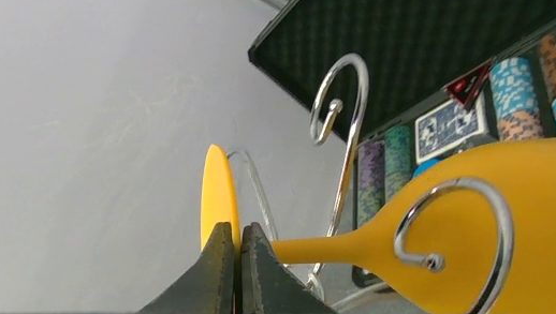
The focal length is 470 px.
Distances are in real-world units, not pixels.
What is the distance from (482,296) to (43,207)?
2.038ft

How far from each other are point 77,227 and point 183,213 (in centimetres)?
15.8

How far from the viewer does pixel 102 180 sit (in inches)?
26.28

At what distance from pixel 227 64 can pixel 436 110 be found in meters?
0.339

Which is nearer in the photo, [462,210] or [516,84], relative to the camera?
[462,210]

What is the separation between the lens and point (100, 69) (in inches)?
26.16

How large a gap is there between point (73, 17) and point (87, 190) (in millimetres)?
247

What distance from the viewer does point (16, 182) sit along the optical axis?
2.019ft

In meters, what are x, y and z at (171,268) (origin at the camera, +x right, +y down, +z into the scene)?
(-0.170, 0.176, 0.715)

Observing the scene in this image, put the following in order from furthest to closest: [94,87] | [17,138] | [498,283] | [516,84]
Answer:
1. [94,87]
2. [17,138]
3. [516,84]
4. [498,283]

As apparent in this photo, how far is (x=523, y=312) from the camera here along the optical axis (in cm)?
16.0

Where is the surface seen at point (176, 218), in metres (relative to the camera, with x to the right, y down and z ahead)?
(-0.161, 0.096, 0.718)

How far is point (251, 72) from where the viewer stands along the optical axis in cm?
77.0

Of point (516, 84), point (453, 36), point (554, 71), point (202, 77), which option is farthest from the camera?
point (202, 77)

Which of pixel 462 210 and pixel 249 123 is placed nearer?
pixel 462 210

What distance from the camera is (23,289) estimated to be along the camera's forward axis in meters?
0.620

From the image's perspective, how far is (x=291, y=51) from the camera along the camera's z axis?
0.619 meters

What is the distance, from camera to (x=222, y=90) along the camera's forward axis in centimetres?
74.8

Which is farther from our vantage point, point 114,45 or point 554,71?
point 114,45

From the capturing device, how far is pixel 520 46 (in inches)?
19.80

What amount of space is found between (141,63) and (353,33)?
1.045 feet

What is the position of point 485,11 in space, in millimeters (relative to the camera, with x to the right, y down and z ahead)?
(216, -152, 508)

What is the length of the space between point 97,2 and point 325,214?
0.507m
